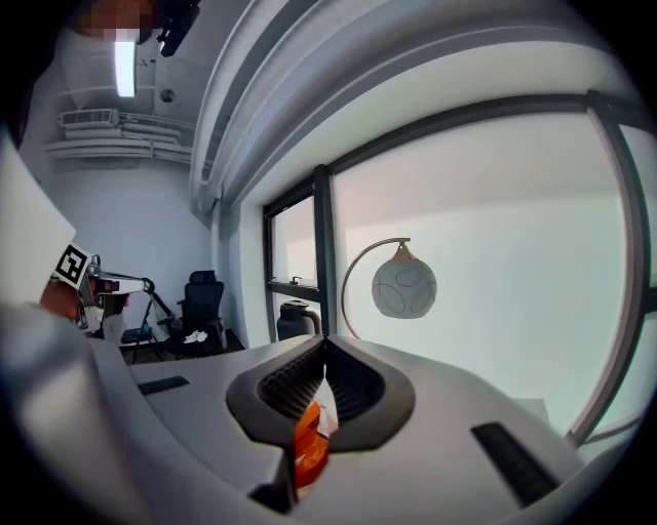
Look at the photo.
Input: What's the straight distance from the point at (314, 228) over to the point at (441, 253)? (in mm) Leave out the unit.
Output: 834
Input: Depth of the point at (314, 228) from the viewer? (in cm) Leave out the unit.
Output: 113.0
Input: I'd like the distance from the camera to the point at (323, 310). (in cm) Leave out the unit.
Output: 98.8
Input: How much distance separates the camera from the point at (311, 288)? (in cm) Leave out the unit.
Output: 111.7
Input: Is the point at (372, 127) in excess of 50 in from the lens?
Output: No.
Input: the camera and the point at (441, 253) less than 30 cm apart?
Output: No.
